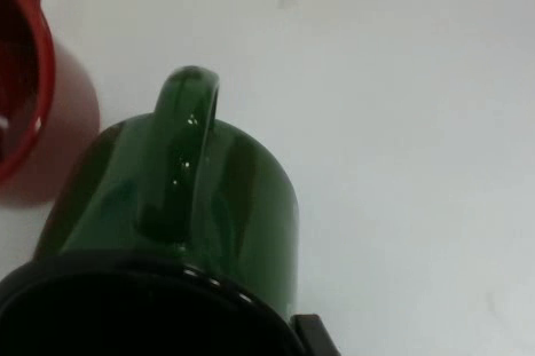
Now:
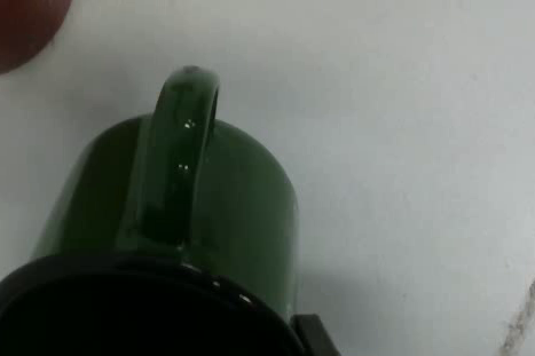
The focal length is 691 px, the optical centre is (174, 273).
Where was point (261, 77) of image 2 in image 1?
hidden
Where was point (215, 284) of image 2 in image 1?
moved
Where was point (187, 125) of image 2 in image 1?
moved
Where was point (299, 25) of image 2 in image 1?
hidden
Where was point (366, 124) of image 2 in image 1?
[317, 255]
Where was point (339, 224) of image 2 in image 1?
hidden
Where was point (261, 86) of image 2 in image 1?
hidden
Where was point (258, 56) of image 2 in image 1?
hidden
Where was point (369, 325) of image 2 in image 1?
out of view
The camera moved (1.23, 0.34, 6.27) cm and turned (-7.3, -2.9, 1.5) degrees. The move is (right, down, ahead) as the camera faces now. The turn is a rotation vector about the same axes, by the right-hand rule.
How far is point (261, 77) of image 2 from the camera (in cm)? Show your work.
Same point in image 1: hidden, so can't triangulate
Estimated depth: about 25.7 cm
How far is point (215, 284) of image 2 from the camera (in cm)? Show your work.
Same point in image 1: it moved, so can't triangulate
Estimated depth: about 15.0 cm
